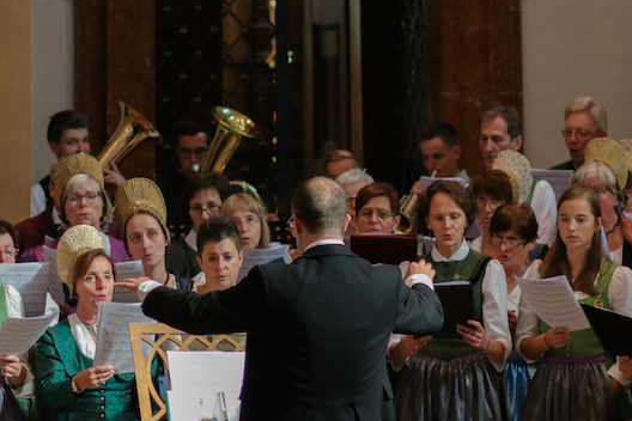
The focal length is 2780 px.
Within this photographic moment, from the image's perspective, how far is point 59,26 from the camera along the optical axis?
1543cm

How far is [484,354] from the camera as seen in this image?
9.77 m

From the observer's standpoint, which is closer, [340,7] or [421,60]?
[421,60]

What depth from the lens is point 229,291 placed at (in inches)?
284

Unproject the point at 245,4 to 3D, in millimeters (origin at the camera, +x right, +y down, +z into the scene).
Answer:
(-559, -1649, 22180)

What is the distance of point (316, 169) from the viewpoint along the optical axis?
21053mm

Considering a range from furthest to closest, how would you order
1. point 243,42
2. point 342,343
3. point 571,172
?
1. point 243,42
2. point 571,172
3. point 342,343

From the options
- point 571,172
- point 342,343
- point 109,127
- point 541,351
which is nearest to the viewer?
point 342,343

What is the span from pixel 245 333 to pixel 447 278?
202 centimetres

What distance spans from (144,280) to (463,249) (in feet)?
7.61

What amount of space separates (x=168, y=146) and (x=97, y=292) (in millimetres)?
6747

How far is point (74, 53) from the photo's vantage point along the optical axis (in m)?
15.4

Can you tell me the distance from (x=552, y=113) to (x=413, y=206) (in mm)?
4649

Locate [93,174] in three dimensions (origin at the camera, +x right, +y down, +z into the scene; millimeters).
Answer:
(-930, -153, 11621)

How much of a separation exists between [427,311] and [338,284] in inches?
16.0

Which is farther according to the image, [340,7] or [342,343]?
[340,7]

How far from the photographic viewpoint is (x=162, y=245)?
399 inches

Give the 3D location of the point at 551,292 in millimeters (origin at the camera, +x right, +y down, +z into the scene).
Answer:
(770, 269, 9105)

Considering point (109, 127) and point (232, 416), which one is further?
point (109, 127)

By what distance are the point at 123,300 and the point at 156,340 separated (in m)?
1.36

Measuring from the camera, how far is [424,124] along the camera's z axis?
52.8ft

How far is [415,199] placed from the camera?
11.4 m

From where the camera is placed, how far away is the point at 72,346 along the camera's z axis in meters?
9.35
